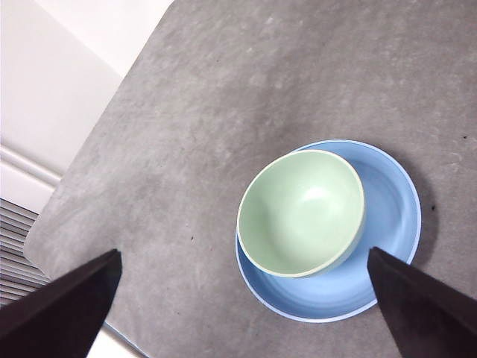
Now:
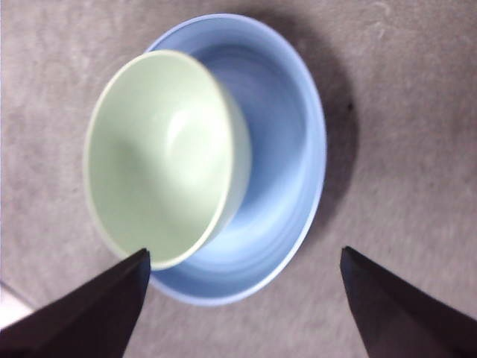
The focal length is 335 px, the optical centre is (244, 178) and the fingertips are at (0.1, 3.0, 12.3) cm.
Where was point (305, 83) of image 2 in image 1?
[405, 185]
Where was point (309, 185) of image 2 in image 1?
[404, 247]
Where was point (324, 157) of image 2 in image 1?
[419, 230]
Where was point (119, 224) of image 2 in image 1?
[254, 252]
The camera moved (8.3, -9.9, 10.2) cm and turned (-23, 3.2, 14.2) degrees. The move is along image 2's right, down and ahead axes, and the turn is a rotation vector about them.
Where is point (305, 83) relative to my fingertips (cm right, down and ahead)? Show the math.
Same point in image 1: (405, 185)
Lens distortion: small
Without the rotation = (405, 185) rotated by (23, -3.2, -14.2) degrees = (376, 5)
Shift in y = 5 − 83 = -78 px
Pixels from centre = 5 − 178 = -173 px
Depth = (focal length × move down − pixels from centre × move ahead) / shift = (335 × (-9.9) − (-173) × 10.2) / (-78) = (-3316.5 − (-1764.6)) / (-78) = -1551.9 / (-78) = 19.9 cm
Right of the camera = (x − centre x) × depth / focal length = (305 − 244) × 19.9 / 335 = 3.6 cm
Down from the camera = (y − centre y) × depth / focal length = (83 − 178) × 19.9 / 335 = -5.6 cm
From the fingertips = (right, down, depth) − fingertips = (3.6, -5.6, 19.9) − (0.1, 3.0, 12.3) = (3.5, -8.6, 7.6) cm
Would the fingertips close on that exact spot? no
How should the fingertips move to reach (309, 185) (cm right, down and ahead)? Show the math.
Same point in image 1: (404, 247)
Lens distortion: small
Without the rotation = (404, 247) rotated by (23, -3.2, -14.2) degrees = (380, 73)
Shift in y = 73 − 185 = -112 px
Pixels from centre = 73 − 178 = -105 px
Depth = (focal length × move down − pixels from centre × move ahead) / shift = (335 × (-9.9) − (-105) × 10.2) / (-112) = (-3316.5 − (-1071)) / (-112) = -2245.5 / (-112) = 20.0 cm
Right of the camera = (x − centre x) × depth / focal length = (309 − 244) × 20.0 / 335 = 3.9 cm
Down from the camera = (y − centre y) × depth / focal length = (185 − 178) × 20.0 / 335 = 0.4 cm
From the fingertips = (right, down, depth) − fingertips = (3.9, 0.4, 20.0) − (0.1, 3.0, 12.3) = (3.8, -2.6, 7.7) cm
Would the fingertips close on that exact spot? no
